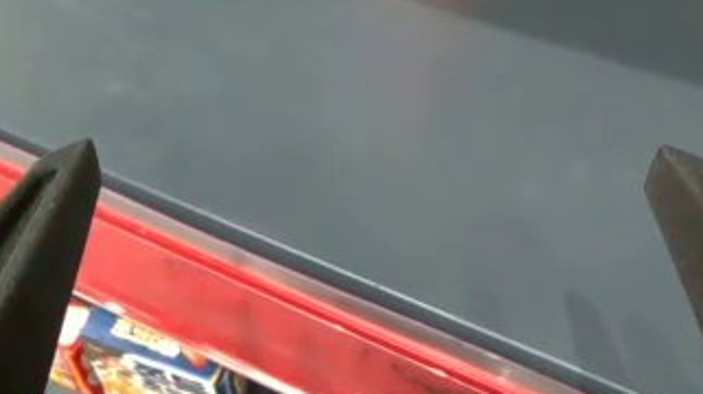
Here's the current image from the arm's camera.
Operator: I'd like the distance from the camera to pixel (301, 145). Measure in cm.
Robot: 24.7 centimeters
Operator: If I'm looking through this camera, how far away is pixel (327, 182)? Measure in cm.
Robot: 23.8 centimeters
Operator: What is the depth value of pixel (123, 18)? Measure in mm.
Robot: 281 millimeters
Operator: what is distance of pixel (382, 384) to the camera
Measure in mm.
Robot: 218 millimeters
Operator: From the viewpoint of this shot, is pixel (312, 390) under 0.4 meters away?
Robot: yes
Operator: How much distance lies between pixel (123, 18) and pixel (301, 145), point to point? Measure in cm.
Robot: 9.8 centimeters
